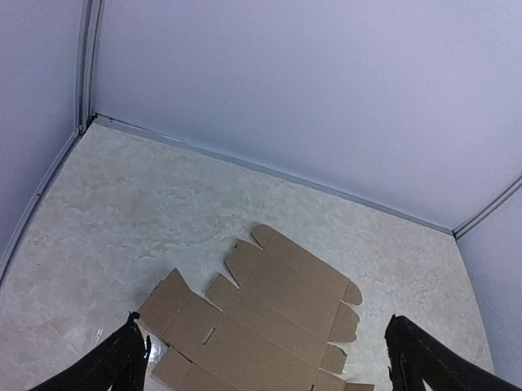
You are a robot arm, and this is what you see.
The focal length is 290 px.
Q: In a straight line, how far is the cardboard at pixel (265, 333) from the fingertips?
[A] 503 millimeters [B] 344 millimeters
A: B
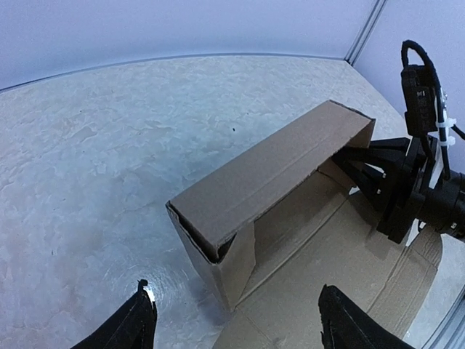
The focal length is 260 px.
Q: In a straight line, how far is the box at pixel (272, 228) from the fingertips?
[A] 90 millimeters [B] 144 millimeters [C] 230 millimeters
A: B
